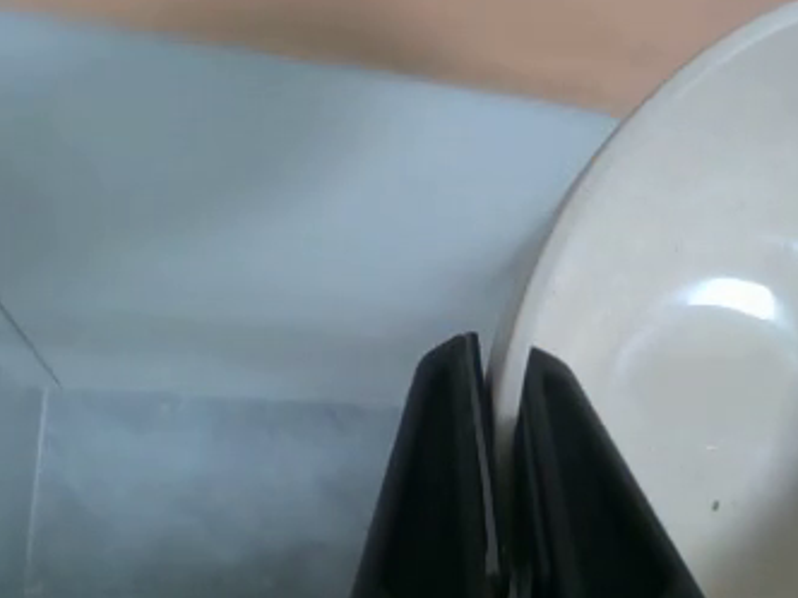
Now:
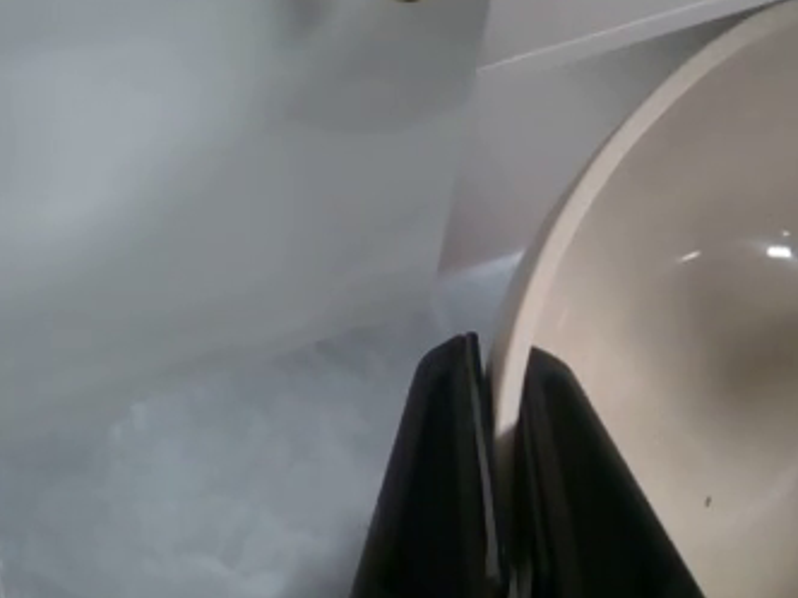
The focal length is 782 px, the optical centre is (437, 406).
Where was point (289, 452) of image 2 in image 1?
[285, 460]
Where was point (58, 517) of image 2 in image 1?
[100, 446]
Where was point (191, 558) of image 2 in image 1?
[186, 511]
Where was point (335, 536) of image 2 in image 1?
[296, 532]
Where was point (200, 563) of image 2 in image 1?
[191, 517]
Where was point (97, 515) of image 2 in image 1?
[129, 455]
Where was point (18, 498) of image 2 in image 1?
[76, 421]
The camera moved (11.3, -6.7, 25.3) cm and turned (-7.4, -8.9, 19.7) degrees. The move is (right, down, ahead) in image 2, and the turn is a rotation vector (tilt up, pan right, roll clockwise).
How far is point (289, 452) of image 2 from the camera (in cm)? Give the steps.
Match in image 1: (285, 460)
Lens distortion: small
Corrected for the turn = (285, 460) rotated by (7.4, 8.9, -19.7) degrees = (416, 387)
Disparity in x = 416 − 289 = 127 px
Pixels from centre = 416 − 437 = -21 px
Depth = (focal length × move right − pixels from centre × move ahead) ÷ disparity = (782 × 11.3 − (-21) × 25.3) ÷ 127 = (8836.6 − (-531.3)) ÷ 127 = 9367.9 ÷ 127 = 73.8 cm
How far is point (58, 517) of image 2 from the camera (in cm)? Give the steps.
Match in image 1: (100, 446)
Lens distortion: small
Corrected for the turn = (100, 446) rotated by (7.4, 8.9, -19.7) degrees = (250, 432)
Disparity in x = 250 − 58 = 192 px
Pixels from centre = 250 − 437 = -187 px
Depth = (focal length × move right − pixels from centre × move ahead) ÷ disparity = (782 × 11.3 − (-187) × 25.3) ÷ 192 = (8836.6 − (-4731.1)) ÷ 192 = 13567.7 ÷ 192 = 70.7 cm
